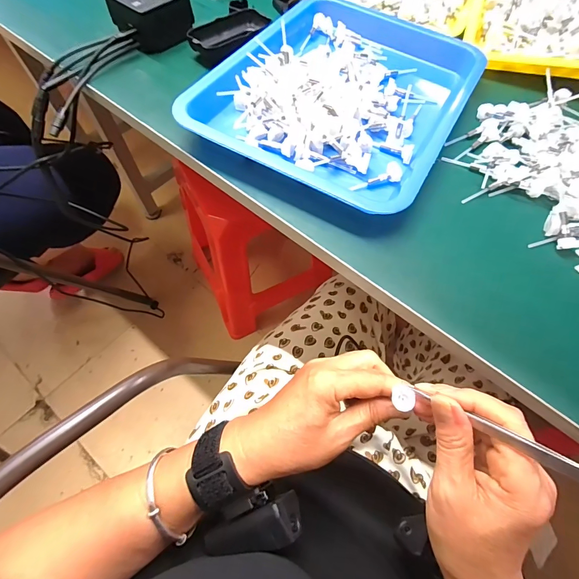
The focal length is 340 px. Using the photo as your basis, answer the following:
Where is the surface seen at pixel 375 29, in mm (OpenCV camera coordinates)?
(120, -360, 451)

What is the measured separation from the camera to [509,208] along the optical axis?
334mm

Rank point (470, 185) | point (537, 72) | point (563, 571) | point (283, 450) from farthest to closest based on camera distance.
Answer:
point (563, 571) > point (537, 72) > point (470, 185) > point (283, 450)

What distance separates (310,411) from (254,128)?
11.29 inches

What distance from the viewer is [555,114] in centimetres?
36.3

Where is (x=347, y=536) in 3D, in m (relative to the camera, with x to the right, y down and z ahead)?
(0.051, 0.210, 0.298)

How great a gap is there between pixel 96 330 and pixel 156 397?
0.935 feet

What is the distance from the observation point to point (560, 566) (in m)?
0.771

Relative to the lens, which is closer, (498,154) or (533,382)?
(533,382)

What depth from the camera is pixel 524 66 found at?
0.421m

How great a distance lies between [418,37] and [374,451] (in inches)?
21.45

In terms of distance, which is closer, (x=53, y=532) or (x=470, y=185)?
(x=53, y=532)

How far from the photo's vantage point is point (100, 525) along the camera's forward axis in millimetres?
255

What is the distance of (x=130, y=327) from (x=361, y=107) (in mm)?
965

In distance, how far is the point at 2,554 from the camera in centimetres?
25.8

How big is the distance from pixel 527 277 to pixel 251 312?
723 millimetres

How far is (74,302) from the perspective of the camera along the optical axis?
111.7cm

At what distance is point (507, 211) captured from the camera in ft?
1.089

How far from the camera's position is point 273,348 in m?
0.497

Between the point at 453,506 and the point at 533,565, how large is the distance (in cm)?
89.8

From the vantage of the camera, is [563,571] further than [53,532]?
Yes

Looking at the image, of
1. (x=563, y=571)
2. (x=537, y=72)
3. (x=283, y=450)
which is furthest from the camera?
(x=563, y=571)

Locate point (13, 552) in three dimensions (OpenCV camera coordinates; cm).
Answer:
(-18.7, 17.9, 25.7)
